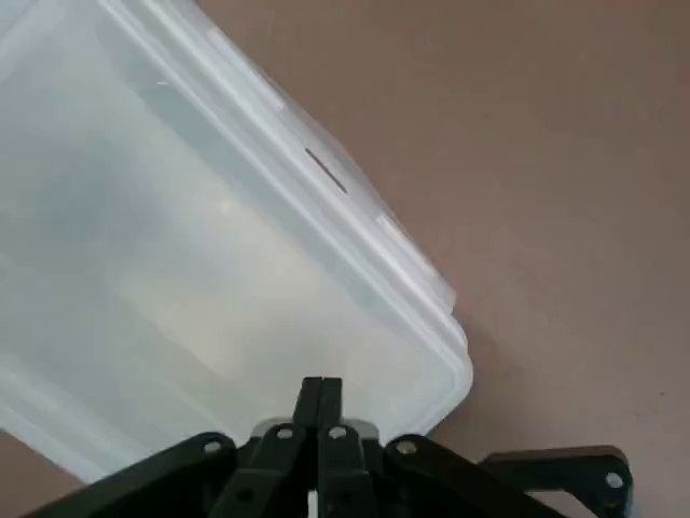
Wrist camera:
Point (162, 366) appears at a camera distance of 0.276 metres.
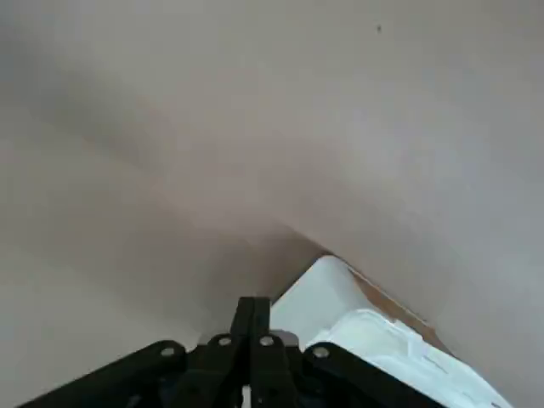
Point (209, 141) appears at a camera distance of 0.302 metres.
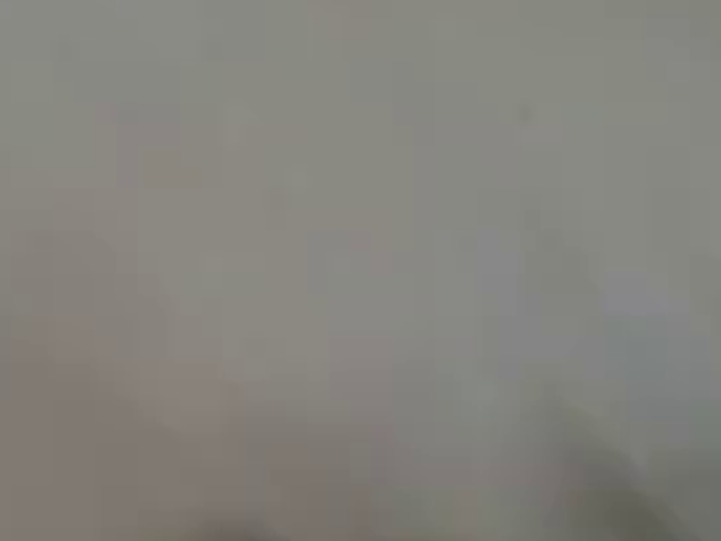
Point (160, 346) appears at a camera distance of 0.429 metres.
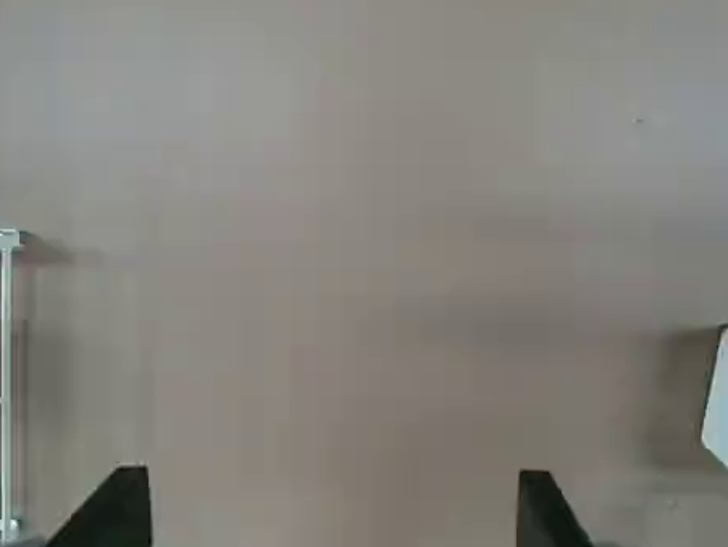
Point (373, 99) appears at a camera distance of 0.564 metres.
